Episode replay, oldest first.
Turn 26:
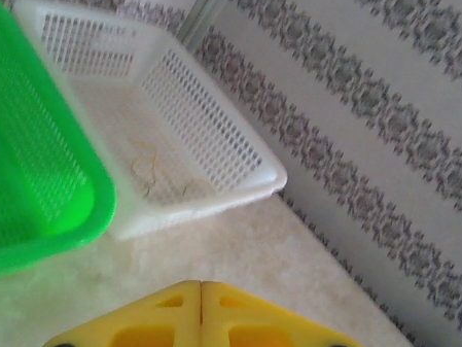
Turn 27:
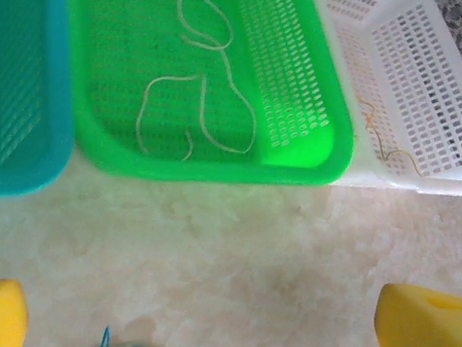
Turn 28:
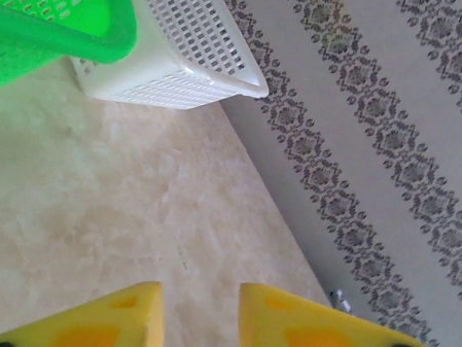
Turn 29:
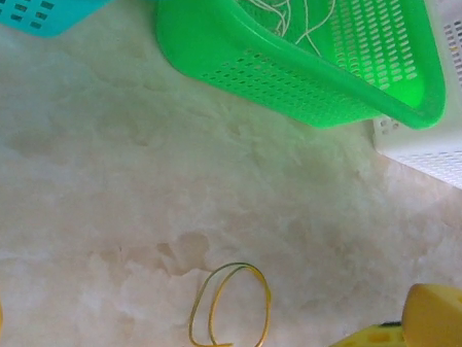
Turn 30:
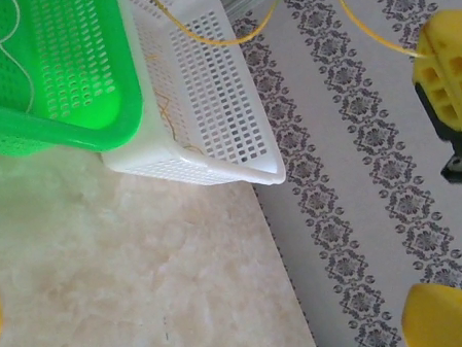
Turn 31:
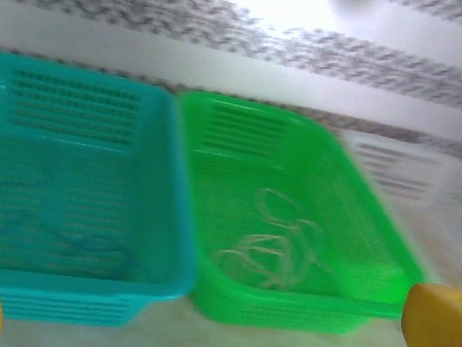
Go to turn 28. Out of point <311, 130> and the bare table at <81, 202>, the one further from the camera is point <311, 130>.
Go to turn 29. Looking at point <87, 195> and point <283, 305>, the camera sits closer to point <87, 195>.
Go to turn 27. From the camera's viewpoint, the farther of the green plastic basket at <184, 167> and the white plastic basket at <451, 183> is the white plastic basket.
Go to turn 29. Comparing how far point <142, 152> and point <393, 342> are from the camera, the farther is point <142, 152>.
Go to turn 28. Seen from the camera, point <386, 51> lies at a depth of 25.5 in.
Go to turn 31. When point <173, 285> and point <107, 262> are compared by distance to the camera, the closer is point <173, 285>.
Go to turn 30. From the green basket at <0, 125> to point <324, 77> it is 24.1 in.
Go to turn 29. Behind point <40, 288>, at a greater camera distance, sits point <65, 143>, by 1.2 in.
